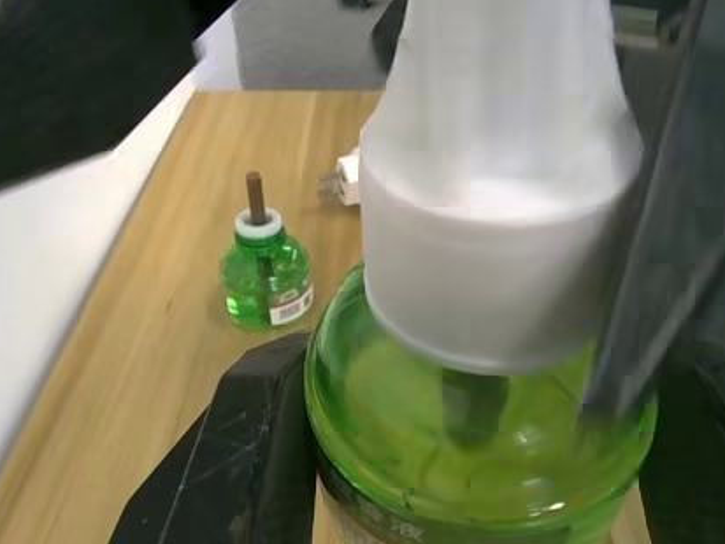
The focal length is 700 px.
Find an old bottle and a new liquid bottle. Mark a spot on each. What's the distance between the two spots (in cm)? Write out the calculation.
Old bottle: at (267, 269), depth ≈ 32.4 cm
New liquid bottle: at (474, 448), depth ≈ 6.9 cm
Offset across the image ≈ 8.0 cm
Depth offset = 32.4 − 6.9 = 25.5 cm
Distance = √(offset across the image² + depth offset²) = √(8.0² + 25.5²) = 26.7 cm
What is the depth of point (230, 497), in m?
0.061
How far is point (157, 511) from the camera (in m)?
0.062
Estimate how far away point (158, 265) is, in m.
0.386
